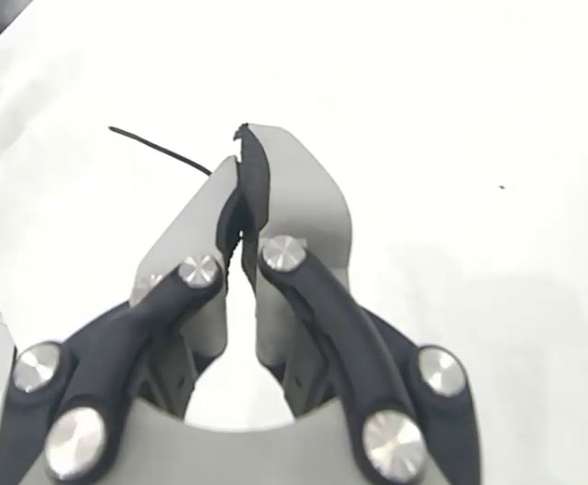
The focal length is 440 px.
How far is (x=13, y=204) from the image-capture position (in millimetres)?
393

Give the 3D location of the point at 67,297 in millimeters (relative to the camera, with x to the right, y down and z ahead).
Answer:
(-198, 46, 358)

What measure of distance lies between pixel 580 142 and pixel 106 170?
368 mm

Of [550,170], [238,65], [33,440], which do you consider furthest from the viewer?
[238,65]

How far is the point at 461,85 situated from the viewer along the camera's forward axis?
298 millimetres

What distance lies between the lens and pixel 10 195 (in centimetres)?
39.6

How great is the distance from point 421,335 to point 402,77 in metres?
0.184

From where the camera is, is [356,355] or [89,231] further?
[89,231]

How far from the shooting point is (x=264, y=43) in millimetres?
346

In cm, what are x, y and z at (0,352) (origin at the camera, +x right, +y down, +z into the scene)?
(-88.3, 32.3, 123.3)

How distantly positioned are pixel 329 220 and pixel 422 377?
1.47 inches

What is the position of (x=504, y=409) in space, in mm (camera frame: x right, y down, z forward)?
(118, 89, 271)

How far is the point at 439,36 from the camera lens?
12.08 inches

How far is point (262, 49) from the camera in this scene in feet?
1.133

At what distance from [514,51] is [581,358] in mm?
199

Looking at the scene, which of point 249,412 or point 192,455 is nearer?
point 192,455

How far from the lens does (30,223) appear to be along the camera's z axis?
38.3 centimetres

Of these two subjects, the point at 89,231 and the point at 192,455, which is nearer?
the point at 192,455

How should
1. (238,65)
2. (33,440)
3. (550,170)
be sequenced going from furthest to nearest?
(238,65), (550,170), (33,440)

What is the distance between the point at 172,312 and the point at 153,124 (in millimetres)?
329

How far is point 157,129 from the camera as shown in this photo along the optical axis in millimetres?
362

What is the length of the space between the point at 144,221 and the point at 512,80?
0.303m

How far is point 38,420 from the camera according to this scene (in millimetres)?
66
